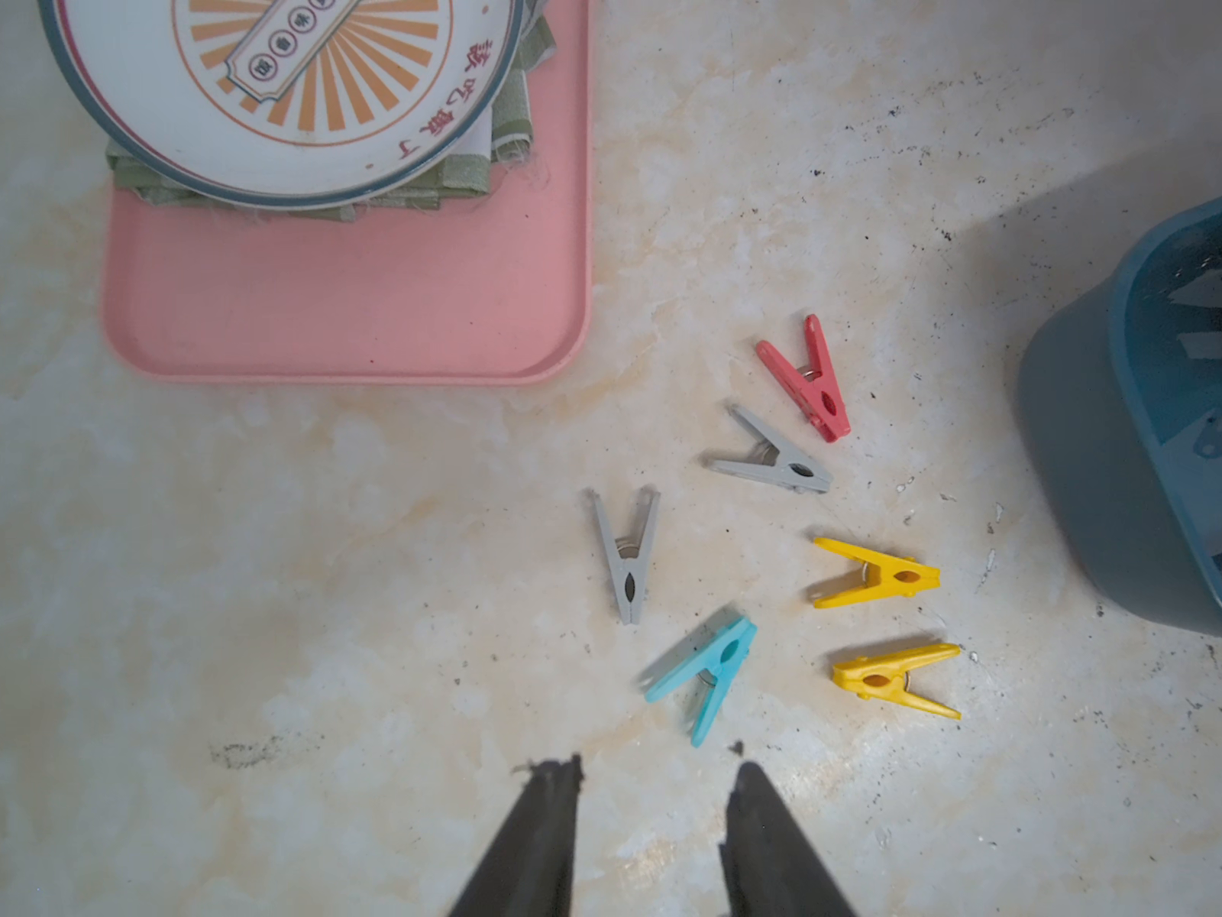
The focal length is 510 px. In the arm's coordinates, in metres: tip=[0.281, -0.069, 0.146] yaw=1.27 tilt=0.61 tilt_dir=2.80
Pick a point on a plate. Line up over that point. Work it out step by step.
Plate: at (288, 103)
Spot straight below the gripper: (625, 647)
Offset right in the picture ≈ -0.152 m
Offset up in the picture ≈ 0.230 m
Picture right, in the arm's axes = (cos(yaw), sin(yaw)) = (cos(1.27), sin(1.27)) = (0.296, 0.955)
Picture up, in the arm's axes = (-sin(yaw), cos(yaw)) = (-0.955, 0.296)
Move = offset right × picture right + offset up × picture up = -0.152 × (0.296, 0.955) + 0.230 × (-0.955, 0.296) = (-0.265, -0.077) m
Target = tip + move = (0.281, -0.069) + (-0.265, -0.077) = (0.016, -0.146) m
Distance to move = √((-0.265)² + (-0.077)²) = 0.276 m
Lined up already (within 0.02 m)? 0.276 ≥ 0.02, so no
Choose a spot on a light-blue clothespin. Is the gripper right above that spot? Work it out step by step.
Light-blue clothespin: at (720, 657)
Spot straight below the gripper: (625, 647)
Offset right in the picture ≈ 0.042 m
Offset up in the picture ≈ -0.003 m
Picture right, in the arm's axes = (cos(yaw), sin(yaw)) = (cos(1.27), sin(1.27)) = (0.296, 0.955)
Picture up, in the arm's axes = (-sin(yaw), cos(yaw)) = (-0.955, 0.296)
Move = offset right × picture right + offset up × picture up = 0.042 × (0.296, 0.955) + (-0.003) × (-0.955, 0.296) = (0.015, 0.039) m
Target = tip + move = (0.281, -0.069) + (0.015, 0.039) = (0.296, -0.030) m
Distance to move = √(0.015² + 0.039²) = 0.042 m
Lined up (within 0.02 m)? 0.042 ≥ 0.02, so no
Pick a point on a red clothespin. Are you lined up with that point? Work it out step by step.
Red clothespin: at (812, 390)
Spot straight below the gripper: (625, 647)
Offset right in the picture ≈ 0.085 m
Offset up in the picture ≈ 0.107 m
Picture right, in the arm's axes = (cos(yaw), sin(yaw)) = (cos(1.27), sin(1.27)) = (0.296, 0.955)
Picture up, in the arm's axes = (-sin(yaw), cos(yaw)) = (-0.955, 0.296)
Move = offset right × picture right + offset up × picture up = 0.085 × (0.296, 0.955) + 0.107 × (-0.955, 0.296) = (-0.077, 0.113) m
Target = tip + move = (0.281, -0.069) + (-0.077, 0.113) = (0.204, 0.044) m
Distance to move = √((-0.077)² + 0.113²) = 0.137 m
Lined up (within 0.02 m)? 0.137 ≥ 0.02, so no
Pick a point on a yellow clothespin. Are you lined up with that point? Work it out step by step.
Yellow clothespin: at (868, 676)
Spot straight below the gripper: (625, 647)
Offset right in the picture ≈ 0.106 m
Offset up in the picture ≈ -0.011 m
Picture right, in the arm's axes = (cos(yaw), sin(yaw)) = (cos(1.27), sin(1.27)) = (0.296, 0.955)
Picture up, in the arm's axes = (-sin(yaw), cos(yaw)) = (-0.955, 0.296)
Move = offset right × picture right + offset up × picture up = 0.106 × (0.296, 0.955) + (-0.011) × (-0.955, 0.296) = (0.042, 0.098) m
Target = tip + move = (0.281, -0.069) + (0.042, 0.098) = (0.323, 0.029) m
Distance to move = √(0.042² + 0.098²) = 0.107 m
Lined up (within 0.02 m)? 0.107 ≥ 0.02, so no
